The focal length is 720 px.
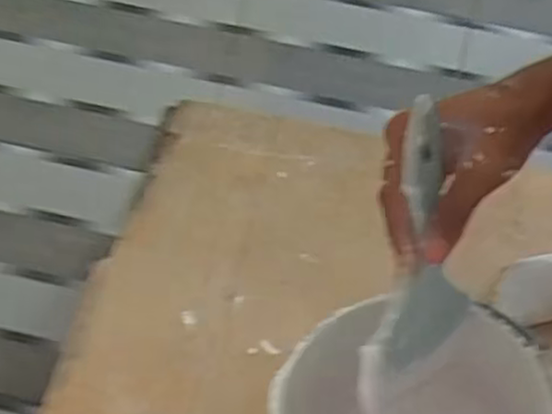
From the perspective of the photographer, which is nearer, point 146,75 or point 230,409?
point 230,409

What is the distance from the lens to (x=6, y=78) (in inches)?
53.72

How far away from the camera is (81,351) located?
3.763 feet

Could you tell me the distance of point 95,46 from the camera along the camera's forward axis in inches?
53.22

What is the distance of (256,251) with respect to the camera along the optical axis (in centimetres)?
123.6

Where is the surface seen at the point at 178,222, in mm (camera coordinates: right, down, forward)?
(-165, 26, 1236)

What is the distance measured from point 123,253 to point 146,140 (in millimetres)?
216

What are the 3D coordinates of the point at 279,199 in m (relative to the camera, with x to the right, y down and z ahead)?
(0.007, -0.013, 1.255)

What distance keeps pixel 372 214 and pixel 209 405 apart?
0.42m

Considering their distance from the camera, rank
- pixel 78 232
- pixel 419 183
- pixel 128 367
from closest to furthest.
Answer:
pixel 419 183 < pixel 128 367 < pixel 78 232

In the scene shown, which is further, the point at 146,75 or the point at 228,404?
the point at 146,75

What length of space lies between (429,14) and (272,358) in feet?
2.28

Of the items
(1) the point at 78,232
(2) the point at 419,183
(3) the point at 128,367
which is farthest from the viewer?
(1) the point at 78,232

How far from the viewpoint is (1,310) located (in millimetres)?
1248

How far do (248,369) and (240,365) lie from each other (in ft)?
0.05

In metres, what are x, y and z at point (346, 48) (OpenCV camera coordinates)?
(0.132, -0.294, 1.329)

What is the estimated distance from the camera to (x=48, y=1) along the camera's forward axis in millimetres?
1363

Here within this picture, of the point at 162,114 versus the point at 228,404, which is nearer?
the point at 228,404

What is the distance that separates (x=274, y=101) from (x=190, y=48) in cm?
19.4

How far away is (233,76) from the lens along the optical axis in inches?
52.53

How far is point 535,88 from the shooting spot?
1.387 feet

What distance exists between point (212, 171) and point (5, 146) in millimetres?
385

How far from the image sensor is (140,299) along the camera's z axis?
3.909 ft
